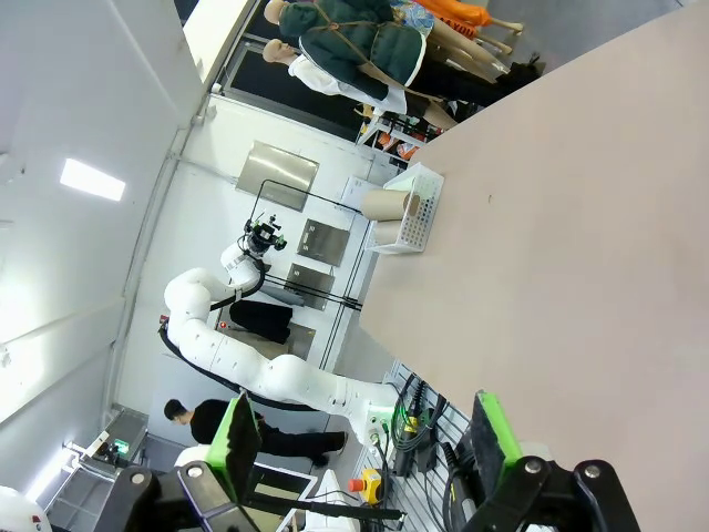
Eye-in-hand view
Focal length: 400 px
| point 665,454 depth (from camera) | 0.25 metres. |
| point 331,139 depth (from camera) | 4.15 metres. |
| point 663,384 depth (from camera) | 0.28 metres. |
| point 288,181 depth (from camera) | 4.05 metres. |
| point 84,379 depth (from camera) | 2.99 metres. |
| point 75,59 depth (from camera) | 1.54 metres. |
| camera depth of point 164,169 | 3.62 metres. |
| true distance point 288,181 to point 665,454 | 4.10 metres. |
